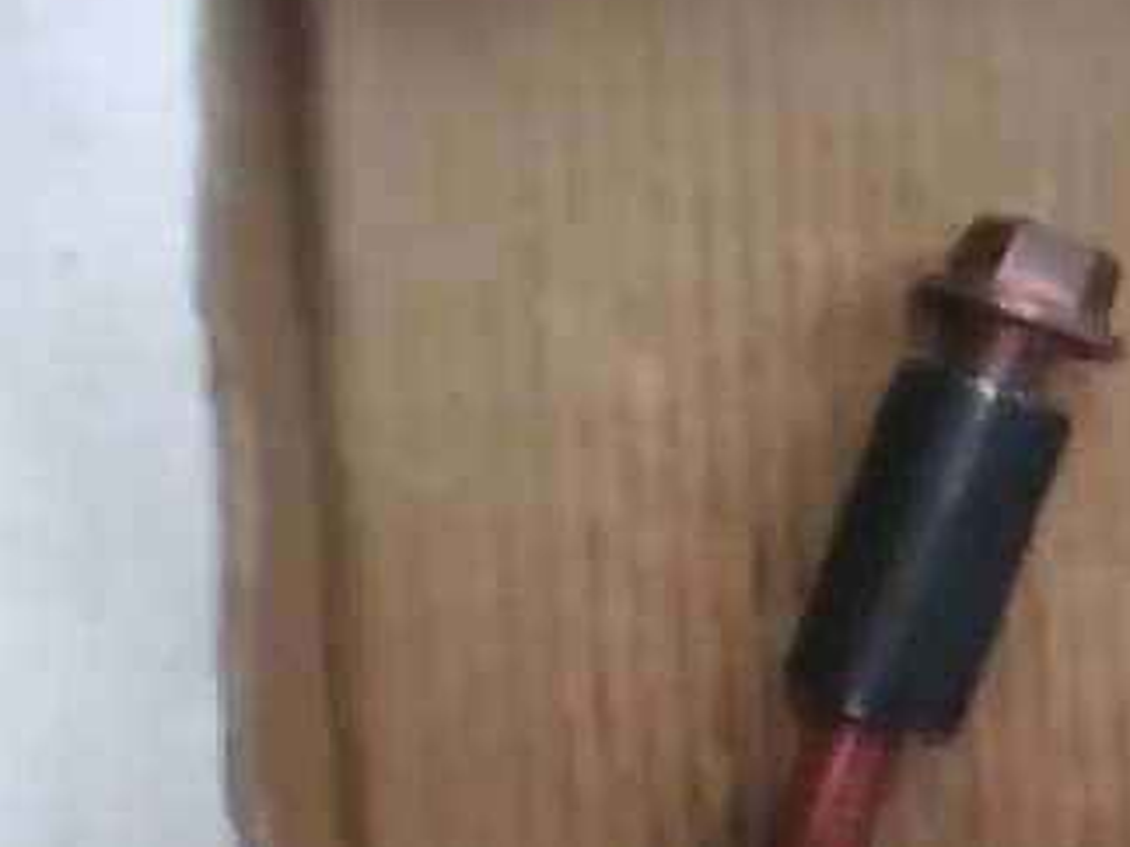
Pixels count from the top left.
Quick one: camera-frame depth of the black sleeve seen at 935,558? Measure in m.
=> It's about 0.157 meters away.
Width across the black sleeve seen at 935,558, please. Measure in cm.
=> Something like 1.7 centimeters.
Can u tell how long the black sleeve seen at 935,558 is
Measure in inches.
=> Approximately 1.3 inches.
